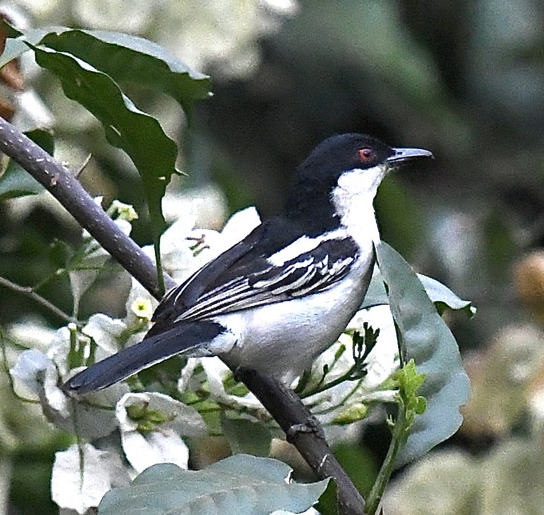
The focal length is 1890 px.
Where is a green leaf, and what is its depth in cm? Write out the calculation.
Location: (425, 356)
Opposite edges: (386, 243), (442, 440)
Span in the image = √((442 - 386)² + (440 - 243)²) = 205 px
Physical span ≈ 7.0 cm
Depth = focal length · physical span / span in the image = 1890 · 7.0 / 205 = 64.5 cm
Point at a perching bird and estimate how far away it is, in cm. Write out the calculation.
Location: (277, 276)
Opposite edges: (78, 393), (428, 151)
Span in the image = √((428 - 78)² + (393 - 151)²) = 426 px
Physical span ≈ 17.1 cm
Depth = focal length · physical span / span in the image = 1890 · 17.1 / 426 = 75.9 cm
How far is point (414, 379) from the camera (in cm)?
62.5
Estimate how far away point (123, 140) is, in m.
0.67
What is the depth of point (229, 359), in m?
0.73
